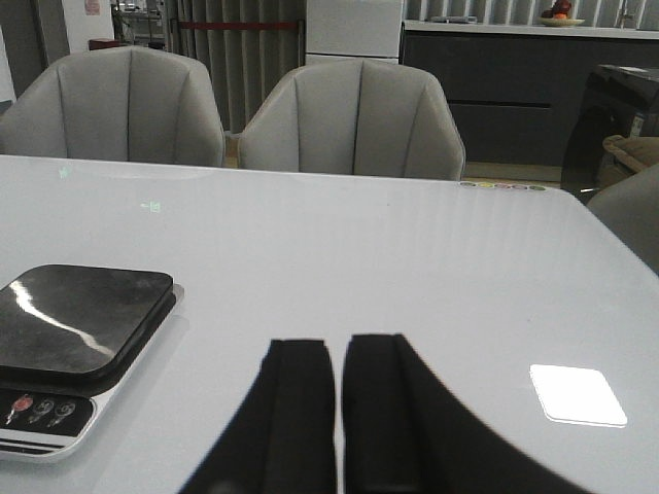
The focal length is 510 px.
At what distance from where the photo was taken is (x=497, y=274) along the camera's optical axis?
56.1 centimetres

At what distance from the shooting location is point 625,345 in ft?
1.47

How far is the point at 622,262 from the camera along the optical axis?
1.954 ft

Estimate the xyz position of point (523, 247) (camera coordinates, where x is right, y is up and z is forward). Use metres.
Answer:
(0.243, -0.015, 0.627)

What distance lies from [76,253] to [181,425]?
31.5 cm

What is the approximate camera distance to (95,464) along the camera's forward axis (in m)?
0.31

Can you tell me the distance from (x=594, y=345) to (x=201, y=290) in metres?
0.37

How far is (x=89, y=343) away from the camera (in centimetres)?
36.6

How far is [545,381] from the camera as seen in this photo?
1.313 feet

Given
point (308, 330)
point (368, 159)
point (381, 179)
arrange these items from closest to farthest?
1. point (308, 330)
2. point (381, 179)
3. point (368, 159)

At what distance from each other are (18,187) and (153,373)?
0.53 metres

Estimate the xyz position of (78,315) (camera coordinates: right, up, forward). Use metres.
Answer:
(-0.193, -0.063, 0.398)

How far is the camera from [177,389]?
37.6cm

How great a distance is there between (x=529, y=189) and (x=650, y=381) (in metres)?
0.47

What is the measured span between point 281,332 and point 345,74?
2.743ft

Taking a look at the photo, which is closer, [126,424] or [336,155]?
[126,424]

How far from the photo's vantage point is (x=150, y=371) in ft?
1.29

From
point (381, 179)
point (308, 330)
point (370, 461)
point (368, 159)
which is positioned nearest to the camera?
point (370, 461)

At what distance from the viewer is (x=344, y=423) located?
0.275 ft

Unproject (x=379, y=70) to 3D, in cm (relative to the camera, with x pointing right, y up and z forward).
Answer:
(11.9, 36.9, 114.1)

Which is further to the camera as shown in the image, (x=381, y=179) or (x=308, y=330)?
(x=381, y=179)

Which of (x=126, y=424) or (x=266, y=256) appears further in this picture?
(x=266, y=256)

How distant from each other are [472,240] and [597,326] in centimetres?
19.8
